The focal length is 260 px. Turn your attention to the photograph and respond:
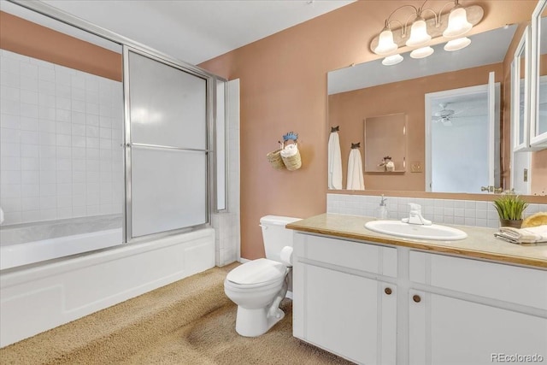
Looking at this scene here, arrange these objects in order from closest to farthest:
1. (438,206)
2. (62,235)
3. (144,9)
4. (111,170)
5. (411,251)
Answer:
(411,251) < (438,206) < (144,9) < (62,235) < (111,170)

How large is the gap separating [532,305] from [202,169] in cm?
245

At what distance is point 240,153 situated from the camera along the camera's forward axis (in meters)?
2.70

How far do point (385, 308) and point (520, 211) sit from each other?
88cm

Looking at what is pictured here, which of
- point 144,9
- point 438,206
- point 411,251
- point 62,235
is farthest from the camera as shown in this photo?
point 62,235

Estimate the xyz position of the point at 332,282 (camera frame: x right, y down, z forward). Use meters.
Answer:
(0.34, 0.57, 1.47)

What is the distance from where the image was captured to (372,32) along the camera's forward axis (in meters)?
1.91

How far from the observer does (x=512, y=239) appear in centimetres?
117

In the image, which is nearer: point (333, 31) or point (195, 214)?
point (333, 31)

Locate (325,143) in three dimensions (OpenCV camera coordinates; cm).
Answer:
(43, -33, 215)

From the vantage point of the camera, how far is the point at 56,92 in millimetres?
2582

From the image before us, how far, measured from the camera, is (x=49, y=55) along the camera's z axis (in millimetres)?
2420

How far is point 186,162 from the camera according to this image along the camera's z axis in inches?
96.6

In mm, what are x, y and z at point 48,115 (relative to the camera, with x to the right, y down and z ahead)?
(-2236, -662, 2543)

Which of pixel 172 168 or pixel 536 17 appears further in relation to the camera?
pixel 172 168

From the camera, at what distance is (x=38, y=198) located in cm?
248

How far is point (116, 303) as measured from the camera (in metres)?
1.89

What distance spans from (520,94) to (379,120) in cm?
74

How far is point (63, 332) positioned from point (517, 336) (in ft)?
7.71

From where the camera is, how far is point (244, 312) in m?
1.82

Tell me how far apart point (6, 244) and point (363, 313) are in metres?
2.83

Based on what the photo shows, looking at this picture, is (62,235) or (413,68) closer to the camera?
(413,68)

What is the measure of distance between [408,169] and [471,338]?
1011 millimetres
